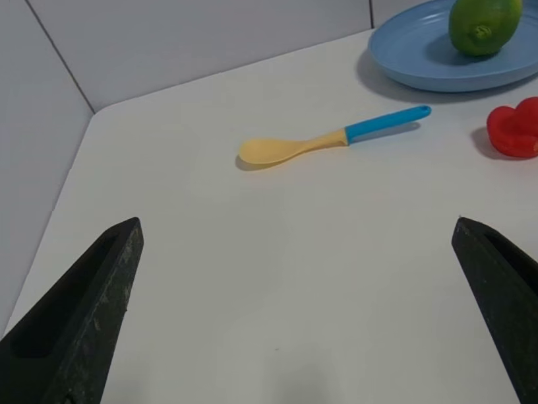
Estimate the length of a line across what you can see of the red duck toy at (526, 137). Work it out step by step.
Physical span ≈ 4.0 cm
Edges: (517, 106), (532, 157)
Span in pixels = √((532 - 517)² + (157 - 106)²) = 53 px
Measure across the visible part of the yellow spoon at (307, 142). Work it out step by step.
Physical span ≈ 16.1 cm
Edges: (239, 156), (411, 122)
Span in pixels = √((411 - 239)² + (156 - 122)²) = 175 px
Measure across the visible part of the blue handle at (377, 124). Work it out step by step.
Physical span ≈ 7.6 cm
Edges: (346, 136), (428, 107)
Span in pixels = √((428 - 346)² + (136 - 107)²) = 87 px
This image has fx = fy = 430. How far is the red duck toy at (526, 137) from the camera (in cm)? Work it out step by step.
Distance = focal length · physical span / span in pixels = 430 · 4.0 / 53 = 32.5 cm
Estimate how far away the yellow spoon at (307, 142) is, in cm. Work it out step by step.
Distance = focal length · physical span / span in pixels = 430 · 16.1 / 175 = 39.6 cm
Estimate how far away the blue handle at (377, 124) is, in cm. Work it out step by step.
Distance = focal length · physical span / span in pixels = 430 · 7.6 / 87 = 37.6 cm
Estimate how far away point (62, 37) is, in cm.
53.4
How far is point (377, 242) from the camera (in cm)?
30.9
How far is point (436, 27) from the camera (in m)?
0.49
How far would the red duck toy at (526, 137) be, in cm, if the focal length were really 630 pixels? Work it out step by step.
Distance = focal length · physical span / span in pixels = 630 · 4.0 / 53 = 47.5 cm
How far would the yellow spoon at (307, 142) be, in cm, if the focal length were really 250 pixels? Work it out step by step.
Distance = focal length · physical span / span in pixels = 250 · 16.1 / 175 = 23.0 cm
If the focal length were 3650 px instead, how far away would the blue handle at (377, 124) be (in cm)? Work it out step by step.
Distance = focal length · physical span / span in pixels = 3650 · 7.6 / 87 = 318.9 cm
